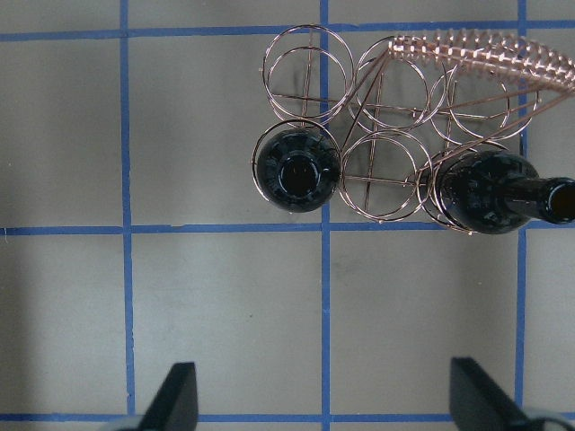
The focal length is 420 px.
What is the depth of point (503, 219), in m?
0.325
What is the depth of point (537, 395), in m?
0.509
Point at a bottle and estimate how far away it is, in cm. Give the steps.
Position in the image: (491, 190)
Edge pixels: (502, 151), (508, 231)
Span in the image = √((508 − 502)² + (231 − 151)²) = 80 px
True span ≈ 6.5 cm
Depth = focal length × true span ÷ span in the image = 420 × 6.5 ÷ 80 = 34.1 cm
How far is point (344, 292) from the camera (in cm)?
50.8
